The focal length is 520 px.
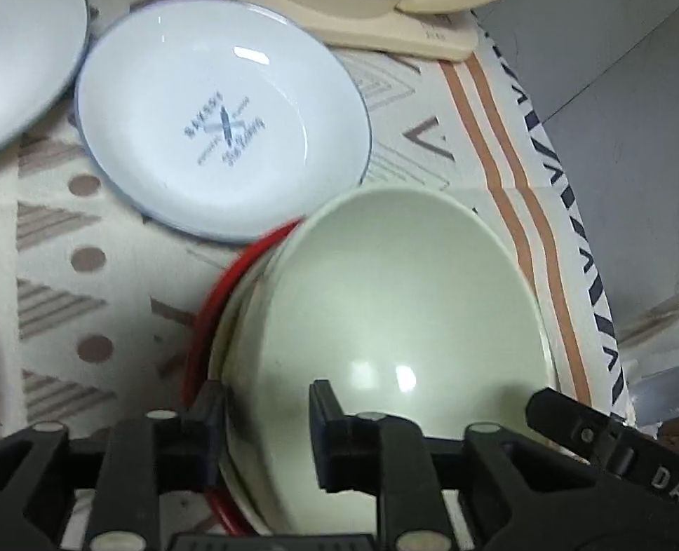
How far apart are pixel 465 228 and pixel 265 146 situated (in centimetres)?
15.1

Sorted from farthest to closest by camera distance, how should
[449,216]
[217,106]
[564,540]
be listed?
[217,106] → [449,216] → [564,540]

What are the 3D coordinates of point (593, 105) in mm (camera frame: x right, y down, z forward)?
(522, -335, 923)

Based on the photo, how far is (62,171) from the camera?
250mm

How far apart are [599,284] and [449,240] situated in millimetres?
263

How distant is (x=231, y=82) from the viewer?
30.8cm

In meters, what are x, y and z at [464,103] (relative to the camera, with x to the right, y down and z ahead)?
(0.106, -0.141, 0.407)

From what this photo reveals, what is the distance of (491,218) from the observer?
1.201 ft

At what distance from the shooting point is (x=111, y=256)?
247 mm

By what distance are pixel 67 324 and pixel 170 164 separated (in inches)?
4.21

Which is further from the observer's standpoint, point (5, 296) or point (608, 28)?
point (608, 28)

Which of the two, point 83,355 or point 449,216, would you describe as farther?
point 83,355

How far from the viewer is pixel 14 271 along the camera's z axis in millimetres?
222

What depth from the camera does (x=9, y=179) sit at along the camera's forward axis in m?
0.235

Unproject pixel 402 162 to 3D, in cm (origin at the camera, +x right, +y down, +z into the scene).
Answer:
(4.4, -7.6, 34.9)

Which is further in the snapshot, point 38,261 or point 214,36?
point 214,36

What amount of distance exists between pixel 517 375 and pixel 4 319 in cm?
23.8

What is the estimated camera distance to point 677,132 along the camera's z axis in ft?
2.527

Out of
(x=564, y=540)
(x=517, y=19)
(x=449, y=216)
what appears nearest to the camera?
(x=564, y=540)

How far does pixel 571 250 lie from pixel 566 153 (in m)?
0.718

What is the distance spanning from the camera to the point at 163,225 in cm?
26.5

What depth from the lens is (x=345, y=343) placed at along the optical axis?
0.211 m

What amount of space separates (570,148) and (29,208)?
102.7cm
